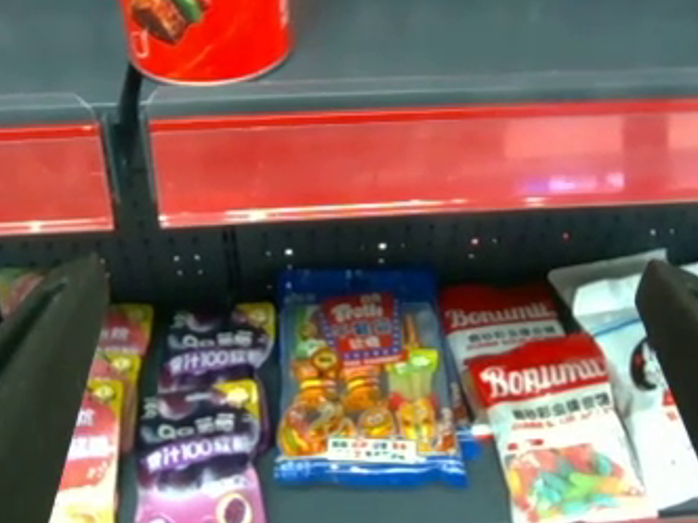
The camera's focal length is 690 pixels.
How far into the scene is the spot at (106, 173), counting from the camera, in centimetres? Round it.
about 25 cm

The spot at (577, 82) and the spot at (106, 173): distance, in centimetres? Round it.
about 18 cm

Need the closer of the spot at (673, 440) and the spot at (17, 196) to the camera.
the spot at (17, 196)

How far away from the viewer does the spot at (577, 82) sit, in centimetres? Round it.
about 26 cm

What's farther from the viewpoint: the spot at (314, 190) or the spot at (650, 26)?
the spot at (650, 26)

